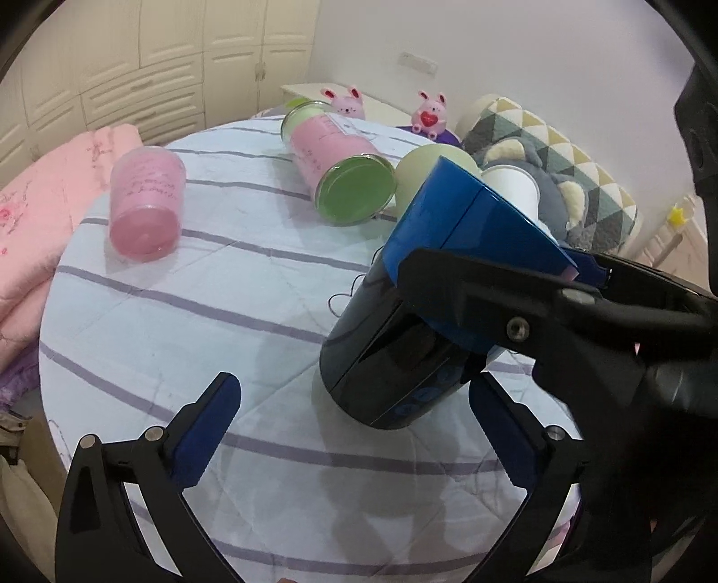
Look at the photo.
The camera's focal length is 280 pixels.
Distance of the round table at pixel (188, 314) from the lens (mm)? A rough figure will do. Format: JSON
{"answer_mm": 147}
What's the distance from my viewpoint to the triangle-patterned cushion at pixel (561, 153) (mm)? A rough figure will do. Format: JSON
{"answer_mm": 627}
How far would I have to move to get from the round table at pixel (188, 314) to the triangle-patterned cushion at pixel (561, 153) in a straight line (mm)? A rough figure will do. Format: JSON
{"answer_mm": 1037}
Report the point-to-point distance between pixel (294, 481) and pixel (431, 77). Use mm. A rough figure will do. Format: JSON
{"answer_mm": 1474}
please estimate depth for pixel (294, 481)
Use mm. A rough figure will do. Format: JSON
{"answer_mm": 107}
whether pixel (295, 358) is farther from the viewer than pixel (216, 429)
Format: JSON
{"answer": true}
Quick one: pixel (235, 131) or pixel (377, 345), which is farther out from the camera? Format: JSON
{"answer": "pixel (235, 131)"}
